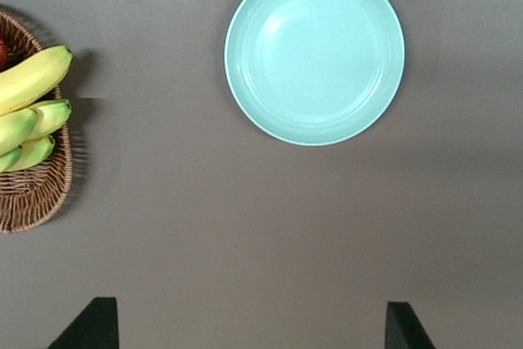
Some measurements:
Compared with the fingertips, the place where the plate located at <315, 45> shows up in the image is higher.
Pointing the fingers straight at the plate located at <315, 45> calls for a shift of 4.9 cm right and 15.6 cm up.
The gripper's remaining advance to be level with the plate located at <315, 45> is 37.2 cm.
